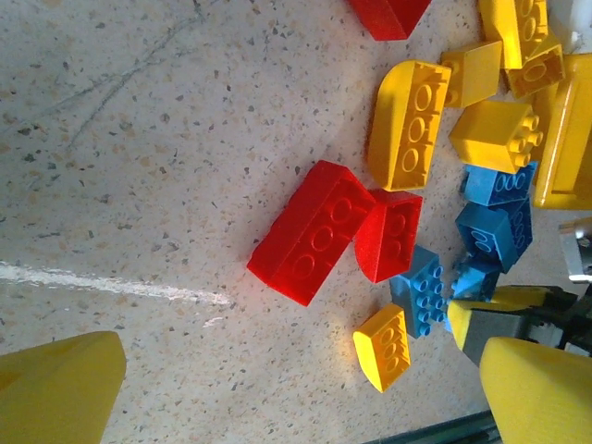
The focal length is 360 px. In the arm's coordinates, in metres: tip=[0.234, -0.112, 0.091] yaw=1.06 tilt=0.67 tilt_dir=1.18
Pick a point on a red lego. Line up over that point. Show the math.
Red lego: at (326, 212)
Where the gripper would land: (183, 242)
Error right in the image ≈ 0.060 m
Error up in the image ≈ 0.006 m
Image right, in the arm's axes = (cos(yaw), sin(yaw)) = (cos(1.06), sin(1.06)) = (0.489, 0.872)
Image up, in the arm's axes = (-sin(yaw), cos(yaw)) = (-0.872, 0.489)
Move = error right · image right + error up · image up = 0.060 · (0.489, 0.872) + 0.006 · (-0.872, 0.489) = (0.024, 0.055) m
New position = tip + move = (0.234, -0.112) + (0.024, 0.055) = (0.258, -0.057) m
Length of the move = √(0.024² + 0.055²) = 0.060 m
Lined up before the move (within 0.02 m)? 0.060 ≥ 0.02, so no
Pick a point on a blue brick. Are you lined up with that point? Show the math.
Blue brick: at (416, 290)
Where the gripper would land: (183, 242)
Error right in the image ≈ 0.146 m
Error up in the image ≈ -0.073 m
Image right, in the arm's axes = (cos(yaw), sin(yaw)) = (cos(1.06), sin(1.06)) = (0.489, 0.872)
Image up, in the arm's axes = (-sin(yaw), cos(yaw)) = (-0.872, 0.489)
Move = error right · image right + error up · image up = 0.146 · (0.489, 0.872) + (-0.073) · (-0.872, 0.489) = (0.135, 0.092) m
New position = tip + move = (0.234, -0.112) + (0.135, 0.092) = (0.369, -0.020) m
Length of the move = √(0.135² + 0.092²) = 0.163 m
Lined up (within 0.02 m)? 0.163 ≥ 0.02, so no
